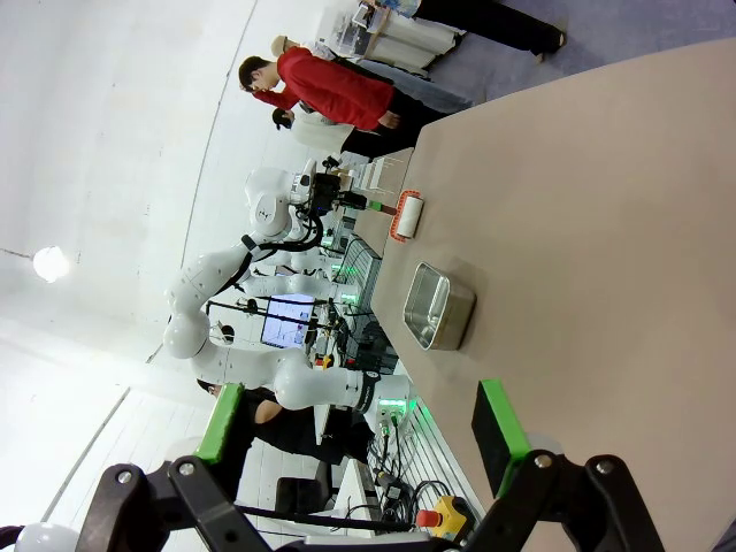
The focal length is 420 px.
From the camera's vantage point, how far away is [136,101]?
12.043ft

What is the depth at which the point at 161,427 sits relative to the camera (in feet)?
10.460

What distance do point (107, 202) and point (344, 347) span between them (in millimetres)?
3428

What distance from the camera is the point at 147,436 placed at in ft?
9.907

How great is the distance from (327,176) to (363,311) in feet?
4.087

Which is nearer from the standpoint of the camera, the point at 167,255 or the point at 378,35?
the point at 378,35

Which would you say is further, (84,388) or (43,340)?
(43,340)

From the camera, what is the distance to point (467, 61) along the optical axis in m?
3.447

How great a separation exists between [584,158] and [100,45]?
4.947 metres

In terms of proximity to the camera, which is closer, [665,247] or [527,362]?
[665,247]

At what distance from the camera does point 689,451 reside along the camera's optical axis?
0.786 ft

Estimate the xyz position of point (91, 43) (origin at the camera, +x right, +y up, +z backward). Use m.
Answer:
(-3.057, 2.643, -3.287)

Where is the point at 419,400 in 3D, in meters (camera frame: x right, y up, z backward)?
(0.140, -0.330, -1.135)

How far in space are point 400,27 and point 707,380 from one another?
430.6 cm

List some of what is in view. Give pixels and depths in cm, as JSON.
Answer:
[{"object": "table", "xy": [598, 208], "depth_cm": 42.2}]

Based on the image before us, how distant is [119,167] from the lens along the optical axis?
3854 millimetres

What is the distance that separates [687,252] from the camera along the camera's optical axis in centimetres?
29.0

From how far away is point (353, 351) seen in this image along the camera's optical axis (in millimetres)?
2267
